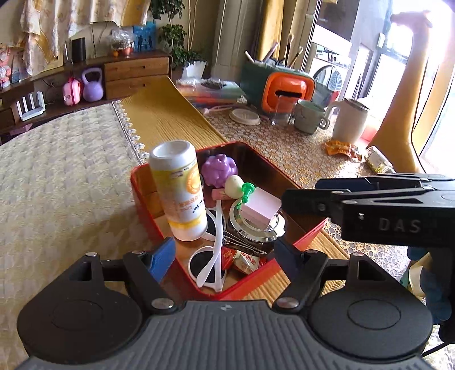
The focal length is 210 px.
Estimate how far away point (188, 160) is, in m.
0.182
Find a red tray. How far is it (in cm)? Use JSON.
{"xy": [256, 170], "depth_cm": 32.7}
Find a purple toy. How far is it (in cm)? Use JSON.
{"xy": [218, 167], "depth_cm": 28.6}
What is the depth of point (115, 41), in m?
1.153
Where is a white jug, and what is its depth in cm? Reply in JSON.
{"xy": [351, 120], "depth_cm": 48.2}
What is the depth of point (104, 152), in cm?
36.4
